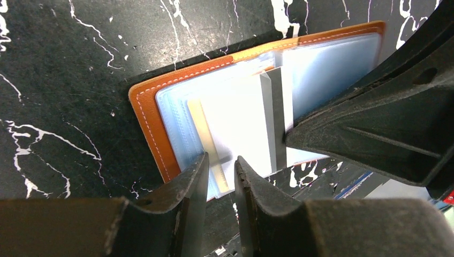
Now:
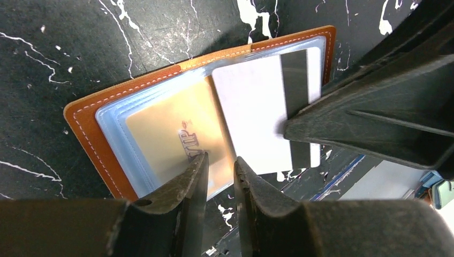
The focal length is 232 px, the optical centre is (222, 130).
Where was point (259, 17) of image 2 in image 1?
[291, 27]
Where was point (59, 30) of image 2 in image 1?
[123, 22]
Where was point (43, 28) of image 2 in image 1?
[111, 19]
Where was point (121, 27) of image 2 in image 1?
[174, 24]
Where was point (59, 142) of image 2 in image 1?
[106, 122]
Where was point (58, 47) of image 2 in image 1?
[120, 37]
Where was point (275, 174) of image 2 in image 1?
[287, 178]
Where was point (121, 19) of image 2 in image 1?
[175, 16]
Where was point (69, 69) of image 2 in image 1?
[125, 57]
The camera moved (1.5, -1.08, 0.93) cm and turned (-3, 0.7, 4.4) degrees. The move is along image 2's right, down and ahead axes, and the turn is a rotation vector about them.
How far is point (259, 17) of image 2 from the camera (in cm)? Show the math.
In image 1: (291, 27)
Lens distortion: small
With the camera's turn undone = (291, 27) rotated by (3, -0.7, -4.4) degrees = (281, 7)
Disparity in x = 281 - 259 = 22 px
Pixels from centre = 281 - 222 = 59 px
Depth = (focal length * move right - pixels from centre * move ahead) / disparity = (232 * 1.5 - 59 * 0.93) / 22 = (348 - 54.87) / 22 = 293.13 / 22 = 13.3 cm
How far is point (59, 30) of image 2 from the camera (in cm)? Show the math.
In image 1: (123, 22)
Lens distortion: small
With the camera's turn undone = (123, 22) rotated by (3, -0.7, -4.4) degrees = (108, 15)
Disparity in x = 108 - 59 = 49 px
Pixels from centre = 108 - 222 = -114 px
Depth = (focal length * move right - pixels from centre * move ahead) / disparity = (232 * 1.5 - (-114) * 0.93) / 49 = (348 - (-106.02)) / 49 = 454.02 / 49 = 9.3 cm
